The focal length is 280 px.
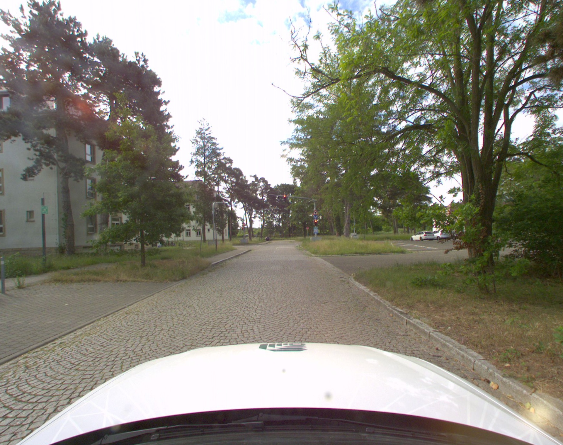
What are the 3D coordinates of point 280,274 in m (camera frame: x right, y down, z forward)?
(-0.06, 1.98, 10.90)

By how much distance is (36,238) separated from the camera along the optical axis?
23425 mm

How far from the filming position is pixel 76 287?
9.56 meters

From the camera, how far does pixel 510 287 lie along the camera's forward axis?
6.41m

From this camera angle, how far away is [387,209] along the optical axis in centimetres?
3929

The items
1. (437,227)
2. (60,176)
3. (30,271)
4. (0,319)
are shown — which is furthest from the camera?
(60,176)

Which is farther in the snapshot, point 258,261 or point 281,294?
point 258,261

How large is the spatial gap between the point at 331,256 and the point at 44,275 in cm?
1528

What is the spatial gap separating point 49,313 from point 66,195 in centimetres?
1844

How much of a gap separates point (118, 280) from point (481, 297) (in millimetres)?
11380

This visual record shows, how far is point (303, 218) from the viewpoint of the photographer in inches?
2685

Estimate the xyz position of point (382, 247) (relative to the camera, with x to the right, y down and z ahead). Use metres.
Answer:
(7.53, 1.88, 21.32)

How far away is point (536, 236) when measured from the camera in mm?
6816

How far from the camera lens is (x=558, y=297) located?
5.53 metres

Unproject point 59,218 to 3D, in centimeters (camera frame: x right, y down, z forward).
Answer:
(-1870, -32, 2380)

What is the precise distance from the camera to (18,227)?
77.1 feet

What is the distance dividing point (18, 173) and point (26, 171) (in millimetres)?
3613

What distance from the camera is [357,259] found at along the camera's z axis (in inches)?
624

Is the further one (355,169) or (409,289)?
(355,169)

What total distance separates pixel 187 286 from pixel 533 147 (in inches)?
454

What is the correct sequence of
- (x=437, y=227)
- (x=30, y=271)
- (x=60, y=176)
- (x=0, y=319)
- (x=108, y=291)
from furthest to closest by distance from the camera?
(x=60, y=176) > (x=30, y=271) > (x=108, y=291) > (x=0, y=319) > (x=437, y=227)

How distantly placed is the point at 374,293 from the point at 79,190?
2897 centimetres
